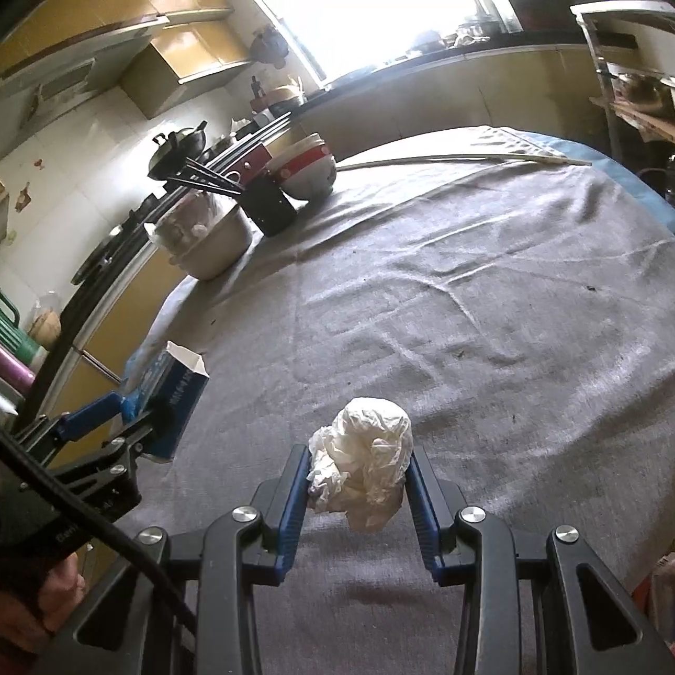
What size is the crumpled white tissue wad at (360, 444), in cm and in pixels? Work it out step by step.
Physical size ≈ 4.5 cm
Edges: (345, 516), (371, 397)
Size in the image = √((371 − 345)² + (516 − 397)²) = 122 px
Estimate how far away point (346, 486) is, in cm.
10.3
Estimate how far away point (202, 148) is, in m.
0.997
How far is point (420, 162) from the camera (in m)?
0.445
